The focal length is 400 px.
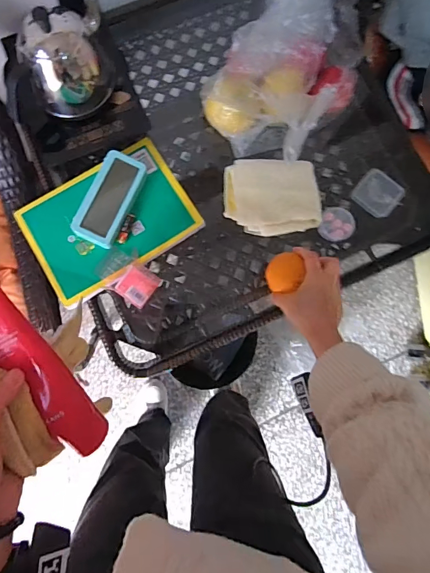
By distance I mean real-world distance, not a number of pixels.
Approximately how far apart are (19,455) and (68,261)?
36.6cm

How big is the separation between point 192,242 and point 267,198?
0.15 metres

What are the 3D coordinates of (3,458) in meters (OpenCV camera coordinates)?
(-0.161, 0.127, 0.309)

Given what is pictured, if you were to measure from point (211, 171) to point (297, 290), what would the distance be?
10.94 inches

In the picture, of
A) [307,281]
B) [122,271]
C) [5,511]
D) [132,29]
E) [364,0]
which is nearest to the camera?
[5,511]

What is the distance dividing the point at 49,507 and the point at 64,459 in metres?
0.12

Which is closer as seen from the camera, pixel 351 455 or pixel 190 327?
pixel 351 455

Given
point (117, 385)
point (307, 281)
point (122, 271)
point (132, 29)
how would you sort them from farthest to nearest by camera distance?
point (117, 385) → point (132, 29) → point (122, 271) → point (307, 281)

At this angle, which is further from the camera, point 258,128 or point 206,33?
point 206,33

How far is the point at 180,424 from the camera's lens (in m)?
1.30

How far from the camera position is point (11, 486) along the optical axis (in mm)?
315

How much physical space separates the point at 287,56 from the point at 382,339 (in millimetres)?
1089

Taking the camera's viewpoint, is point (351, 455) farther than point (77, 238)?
No

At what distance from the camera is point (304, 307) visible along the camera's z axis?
544 mm

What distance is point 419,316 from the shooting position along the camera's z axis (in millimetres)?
1387

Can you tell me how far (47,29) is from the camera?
1.528ft

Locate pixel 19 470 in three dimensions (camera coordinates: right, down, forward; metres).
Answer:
(-0.153, 0.140, 0.321)

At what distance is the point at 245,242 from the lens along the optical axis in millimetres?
687

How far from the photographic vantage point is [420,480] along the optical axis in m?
0.36

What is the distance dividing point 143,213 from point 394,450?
1.510 ft

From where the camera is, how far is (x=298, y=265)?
0.58 m

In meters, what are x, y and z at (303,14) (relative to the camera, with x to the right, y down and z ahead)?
(0.115, -0.354, 0.480)

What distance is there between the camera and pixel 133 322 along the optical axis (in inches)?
25.70
